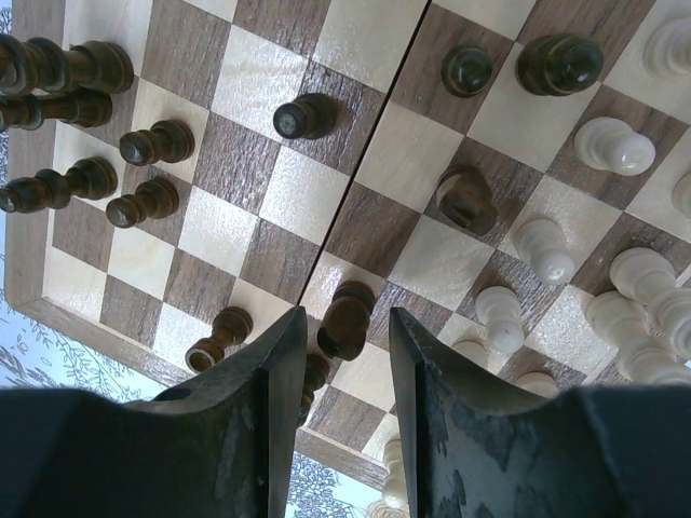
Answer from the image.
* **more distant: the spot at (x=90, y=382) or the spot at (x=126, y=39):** the spot at (x=90, y=382)
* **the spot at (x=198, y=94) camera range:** 155 mm
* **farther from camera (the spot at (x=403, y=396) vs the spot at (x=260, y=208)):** the spot at (x=260, y=208)
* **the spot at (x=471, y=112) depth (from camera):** 138 mm
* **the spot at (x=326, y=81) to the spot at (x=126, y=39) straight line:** 76 mm
